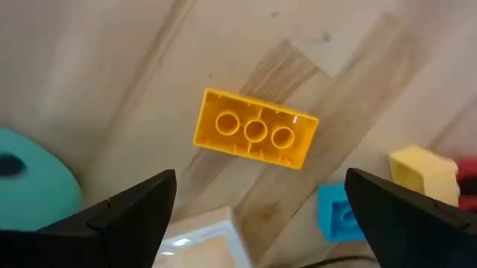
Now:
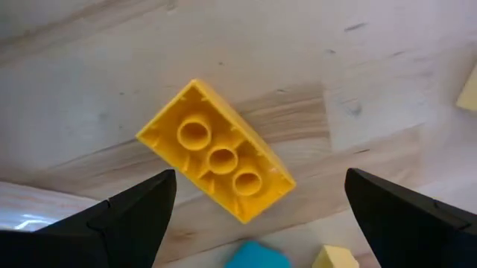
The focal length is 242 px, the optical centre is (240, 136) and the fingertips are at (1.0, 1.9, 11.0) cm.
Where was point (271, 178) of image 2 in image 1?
[298, 123]
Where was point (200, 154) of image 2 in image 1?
[240, 134]
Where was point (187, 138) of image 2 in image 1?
[224, 128]
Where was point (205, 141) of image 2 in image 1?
[237, 124]
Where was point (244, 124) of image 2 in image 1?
[254, 99]
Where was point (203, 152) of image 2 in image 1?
[241, 132]
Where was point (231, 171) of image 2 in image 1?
[266, 135]
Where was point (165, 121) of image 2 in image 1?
[204, 124]
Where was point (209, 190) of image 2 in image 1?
[261, 157]
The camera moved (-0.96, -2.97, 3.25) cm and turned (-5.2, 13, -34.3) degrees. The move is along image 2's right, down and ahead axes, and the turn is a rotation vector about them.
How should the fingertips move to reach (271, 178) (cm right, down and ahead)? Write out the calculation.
In image 1: (298, 123)
Lens distortion: small
With the camera's turn undone = (298, 123) rotated by (5.2, -13, 34.3) degrees = (249, 121)
Parallax in y = 121 − 178 = -57 px
Pixels from centre = 121 − 136 = -15 px
Depth = (focal length × move down − pixels from centre × move ahead) ÷ parallax = (242 × (-2.97) − (-15) × 3.25) ÷ (-57) = (-718.74 − (-48.75)) ÷ (-57) = -669.99 ÷ (-57) = 11.8 cm
Right of the camera = (x − centre x) × depth ÷ focal length = (271 − 240) × 11.8 ÷ 242 = 1.5 cm
Down from the camera = (y − centre y) × depth ÷ focal length = (178 − 136) × 11.8 ÷ 242 = 2.0 cm
Offset = (right, down, depth) − fingertips = (1.5, 2.0, 11.8) − (1.0, 1.9, 11.0) = (0.5, 0.1, 0.8) cm
Between the fingers? maybe
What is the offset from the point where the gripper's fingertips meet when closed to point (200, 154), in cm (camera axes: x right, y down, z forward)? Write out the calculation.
In image 1: (240, 134)
Lens distortion: small
With the camera's turn undone = (240, 134) rotated by (5.2, -13, 34.3) degrees = (195, 97)
Parallax in y = 97 − 154 = -57 px
Pixels from centre = 97 − 136 = -39 px
Depth = (focal length × move down − pixels from centre × move ahead) ÷ parallax = (242 × (-2.97) − (-39) × 3.25) ÷ (-57) = (-718.74 − (-126.75)) ÷ (-57) = -591.99 ÷ (-57) = 10.4 cm
Right of the camera = (x − centre x) × depth ÷ focal length = (200 − 240) × 10.4 ÷ 242 = -1.7 cm
Down from the camera = (y − centre y) × depth ÷ focal length = (154 − 136) × 10.4 ÷ 242 = 0.8 cm
Offset = (right, down, depth) − fingertips = (-1.7, 0.8, 10.4) − (1.0, 1.9, 11.0) = (-2.7, -1.1, -0.6) cm
Between the fingers? maybe
